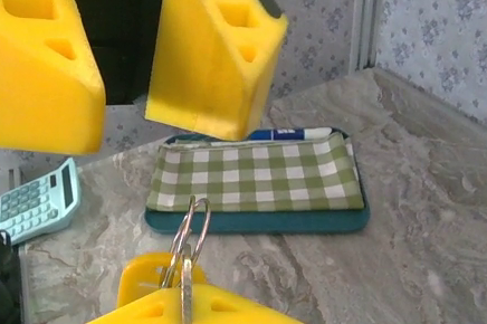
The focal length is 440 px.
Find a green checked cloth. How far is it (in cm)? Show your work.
Location: (245, 175)
Opposite edges: (152, 177), (356, 170)
Size in pixels = √((356 − 152)² + (177 − 170)²) = 204 px
True size ≈ 30.3 cm
Distance = focal length × true size ÷ size in pixels = 440 × 30.3 ÷ 204 = 65.4 cm
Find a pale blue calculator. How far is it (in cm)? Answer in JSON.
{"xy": [37, 209], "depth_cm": 65.9}
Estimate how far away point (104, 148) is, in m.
0.835
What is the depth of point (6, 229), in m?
0.650
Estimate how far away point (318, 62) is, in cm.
90.3
